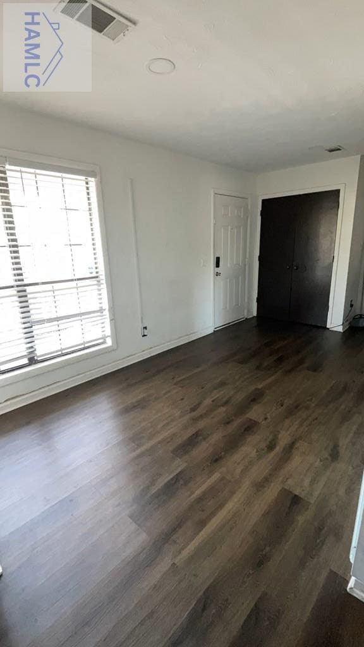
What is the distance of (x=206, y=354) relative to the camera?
12.2 ft

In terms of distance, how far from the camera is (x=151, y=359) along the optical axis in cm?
362

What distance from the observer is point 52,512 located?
1.60 meters

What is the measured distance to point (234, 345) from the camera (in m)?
3.99

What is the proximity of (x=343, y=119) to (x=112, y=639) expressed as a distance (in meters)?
3.84

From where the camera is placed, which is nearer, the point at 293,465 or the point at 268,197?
the point at 293,465

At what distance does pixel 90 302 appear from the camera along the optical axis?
303 cm

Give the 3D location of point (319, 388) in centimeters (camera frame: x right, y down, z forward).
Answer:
(135, 64, 279)

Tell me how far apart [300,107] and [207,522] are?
3.08 metres

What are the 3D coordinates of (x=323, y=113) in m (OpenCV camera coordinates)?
(1.24, -1.83, 2.47)

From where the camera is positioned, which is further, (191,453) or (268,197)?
(268,197)

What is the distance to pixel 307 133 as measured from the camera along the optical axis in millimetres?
2934

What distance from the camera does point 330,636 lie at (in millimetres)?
1048

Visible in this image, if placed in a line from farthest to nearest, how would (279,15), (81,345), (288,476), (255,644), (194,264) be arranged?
1. (194,264)
2. (81,345)
3. (288,476)
4. (279,15)
5. (255,644)

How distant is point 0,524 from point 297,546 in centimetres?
154

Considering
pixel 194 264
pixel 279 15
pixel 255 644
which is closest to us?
pixel 255 644

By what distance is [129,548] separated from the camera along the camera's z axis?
1.38 m

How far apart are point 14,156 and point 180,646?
3.15 meters

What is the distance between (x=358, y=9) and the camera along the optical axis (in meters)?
1.34

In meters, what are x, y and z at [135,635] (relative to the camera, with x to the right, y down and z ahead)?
(-0.17, 1.17, 1.07)

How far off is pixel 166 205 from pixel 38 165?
4.98ft

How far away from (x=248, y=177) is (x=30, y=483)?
4886 millimetres

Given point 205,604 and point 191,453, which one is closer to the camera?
point 205,604
